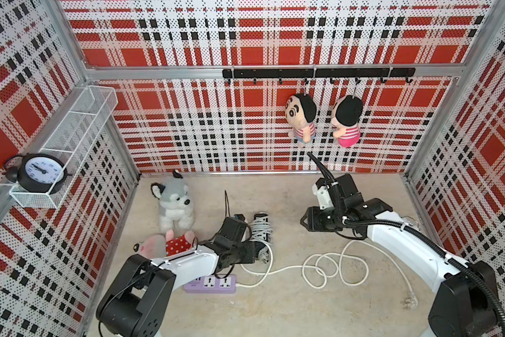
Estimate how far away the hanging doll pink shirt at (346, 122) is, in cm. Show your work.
Actual span ≈ 17.6 cm
Edge pixels: (344, 148), (348, 95)
Span in the image = sqrt((348 - 344)^2 + (148 - 95)^2) = 53 px
Focal length ≈ 290 px
Depth = focal length * actual span / span in the image = 290 * 17.6 / 53 = 96.3 cm
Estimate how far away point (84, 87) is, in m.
0.89
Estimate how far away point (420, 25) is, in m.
0.83
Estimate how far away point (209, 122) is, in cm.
110.0
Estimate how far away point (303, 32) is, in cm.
84.4
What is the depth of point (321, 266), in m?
0.96
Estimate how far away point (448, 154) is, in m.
1.04
